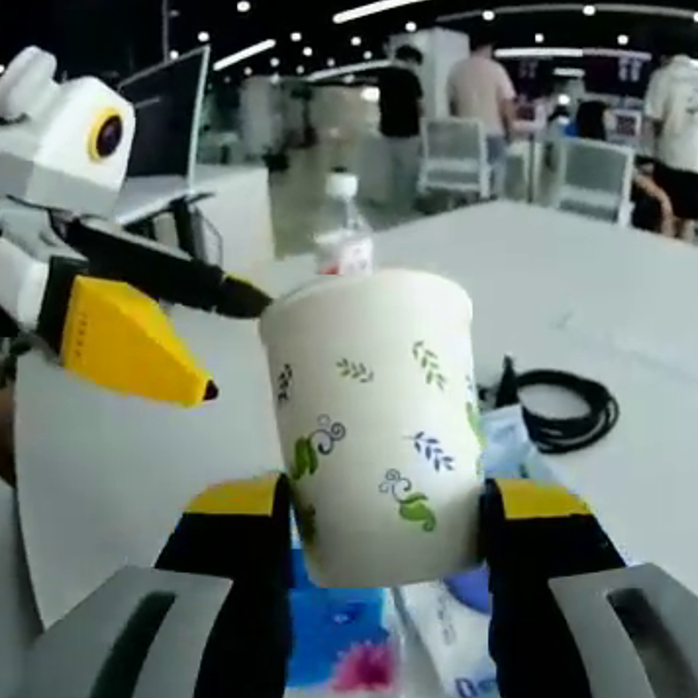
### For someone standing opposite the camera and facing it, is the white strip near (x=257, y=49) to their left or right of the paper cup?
right

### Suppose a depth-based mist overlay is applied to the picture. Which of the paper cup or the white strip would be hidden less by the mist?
the paper cup

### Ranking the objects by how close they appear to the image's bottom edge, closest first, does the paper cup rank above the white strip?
yes

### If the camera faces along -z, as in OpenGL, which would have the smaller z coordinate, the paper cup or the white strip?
the white strip

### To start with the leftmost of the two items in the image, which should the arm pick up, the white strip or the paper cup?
the white strip

